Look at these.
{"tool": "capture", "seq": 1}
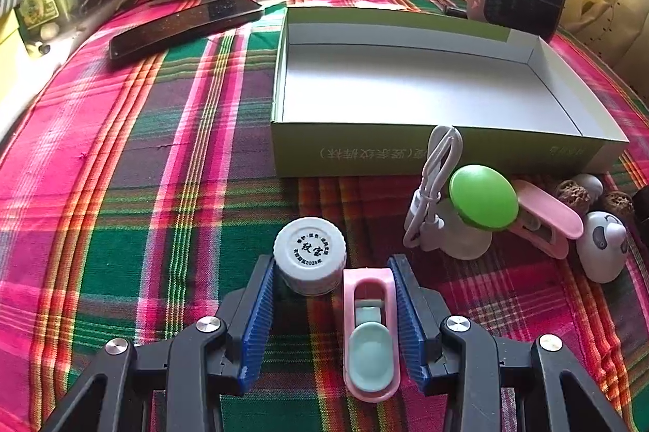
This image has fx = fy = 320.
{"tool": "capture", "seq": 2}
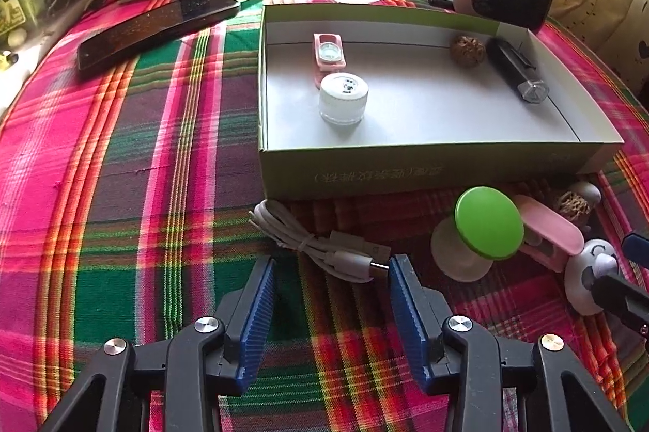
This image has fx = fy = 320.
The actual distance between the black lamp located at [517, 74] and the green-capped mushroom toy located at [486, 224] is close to seventeen centimetres.
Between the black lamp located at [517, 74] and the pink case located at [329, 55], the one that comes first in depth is the pink case.
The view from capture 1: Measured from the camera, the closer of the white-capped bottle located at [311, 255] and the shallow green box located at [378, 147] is the white-capped bottle.
